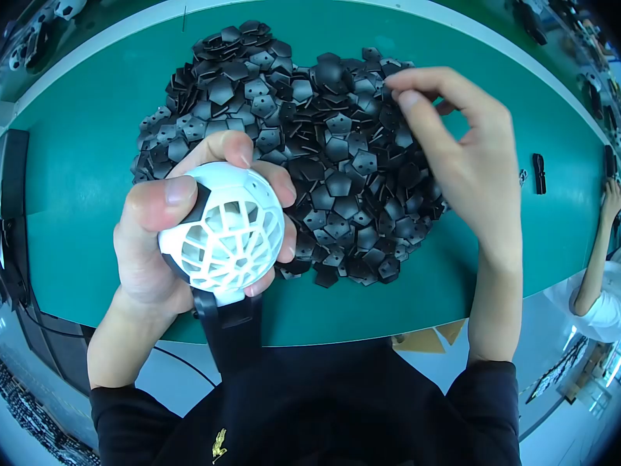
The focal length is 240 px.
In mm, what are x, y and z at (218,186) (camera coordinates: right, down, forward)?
(-36, -18, 87)

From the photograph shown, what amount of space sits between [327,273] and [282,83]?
158 mm

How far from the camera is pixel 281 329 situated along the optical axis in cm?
20.9

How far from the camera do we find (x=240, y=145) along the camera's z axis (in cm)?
9.8

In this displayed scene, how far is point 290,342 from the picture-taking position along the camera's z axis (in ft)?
0.696

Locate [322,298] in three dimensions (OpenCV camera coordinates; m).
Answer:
(0.011, 0.057, 0.206)

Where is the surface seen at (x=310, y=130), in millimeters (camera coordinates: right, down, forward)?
(0, -74, 162)

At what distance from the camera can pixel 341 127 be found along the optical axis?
0.545 ft

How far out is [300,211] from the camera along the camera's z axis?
0.170 meters

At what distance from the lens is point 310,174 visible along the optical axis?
6.69 inches

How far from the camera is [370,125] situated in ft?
0.557

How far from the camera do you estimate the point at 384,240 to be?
186 mm

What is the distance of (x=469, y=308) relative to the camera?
0.721 ft
